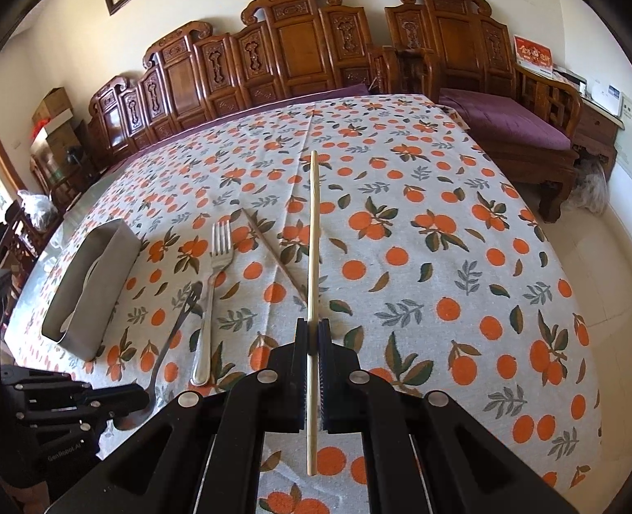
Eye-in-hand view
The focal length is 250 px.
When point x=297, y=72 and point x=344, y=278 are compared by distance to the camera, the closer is point x=344, y=278.
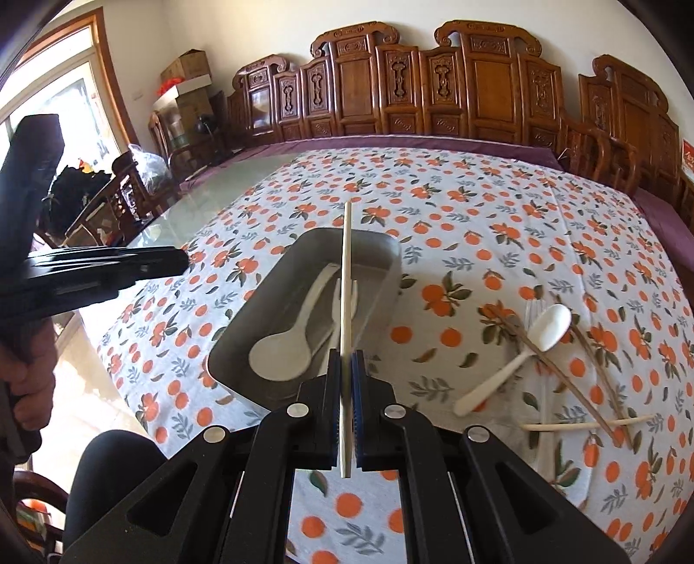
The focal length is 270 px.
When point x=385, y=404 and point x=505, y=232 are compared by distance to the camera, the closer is point x=385, y=404.
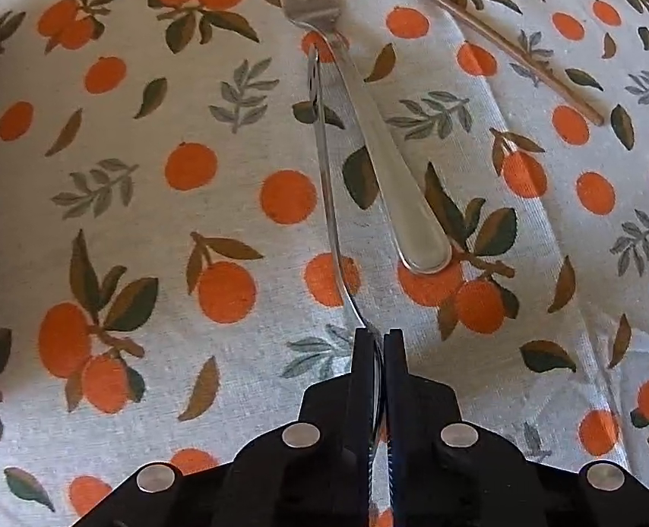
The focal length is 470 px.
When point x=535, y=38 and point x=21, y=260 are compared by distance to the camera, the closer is point x=21, y=260.
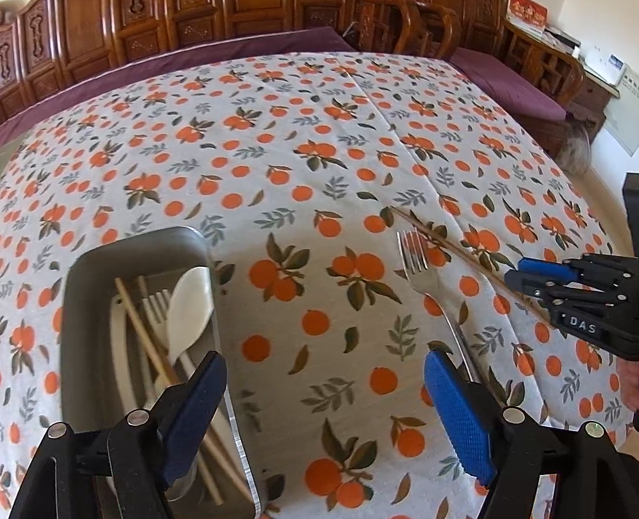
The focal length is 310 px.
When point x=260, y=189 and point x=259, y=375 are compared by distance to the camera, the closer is point x=259, y=375.
